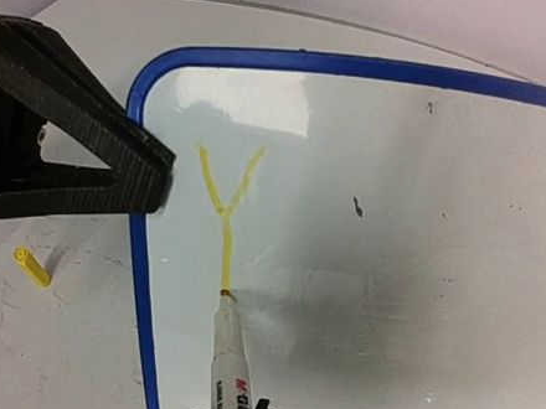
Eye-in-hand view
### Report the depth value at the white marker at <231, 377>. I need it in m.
roughly 0.098 meters

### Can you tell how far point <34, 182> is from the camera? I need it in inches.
roughly 4.9 inches

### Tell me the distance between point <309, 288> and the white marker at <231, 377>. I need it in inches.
roughly 1.8 inches

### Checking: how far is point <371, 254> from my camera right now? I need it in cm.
roughly 12.8 centimeters

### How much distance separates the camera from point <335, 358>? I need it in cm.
roughly 14.1 centimeters

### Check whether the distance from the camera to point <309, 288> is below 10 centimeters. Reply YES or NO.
NO

